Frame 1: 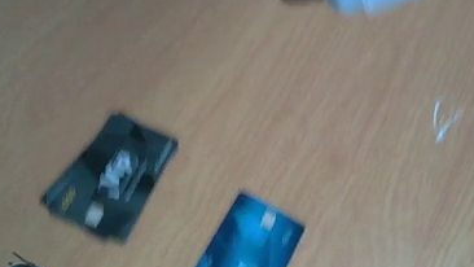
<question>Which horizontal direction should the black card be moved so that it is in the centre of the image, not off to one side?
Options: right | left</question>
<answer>right</answer>
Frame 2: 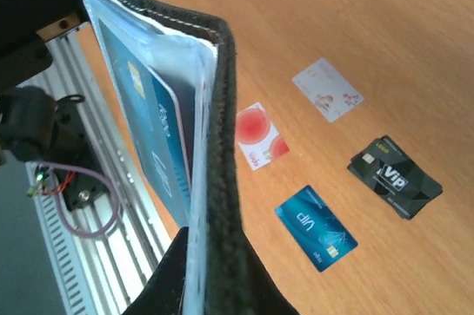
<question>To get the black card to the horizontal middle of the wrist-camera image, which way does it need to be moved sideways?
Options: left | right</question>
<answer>left</answer>
